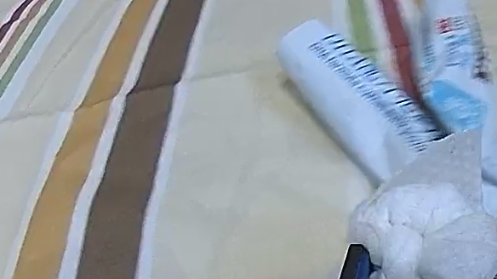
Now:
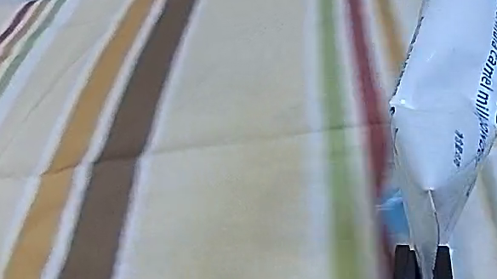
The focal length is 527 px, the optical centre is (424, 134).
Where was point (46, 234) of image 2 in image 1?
[82, 159]
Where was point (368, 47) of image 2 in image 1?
out of view
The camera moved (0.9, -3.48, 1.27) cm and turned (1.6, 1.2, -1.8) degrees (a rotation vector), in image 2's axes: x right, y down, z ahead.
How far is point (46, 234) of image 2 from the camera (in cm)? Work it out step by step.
Same point in image 1: (82, 159)
Lens distortion: too large to triangulate
Depth by eye ≈ 20.1 cm
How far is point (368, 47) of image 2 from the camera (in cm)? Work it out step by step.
Same point in image 1: out of view, so can't triangulate
Depth by eye ≈ 33.0 cm
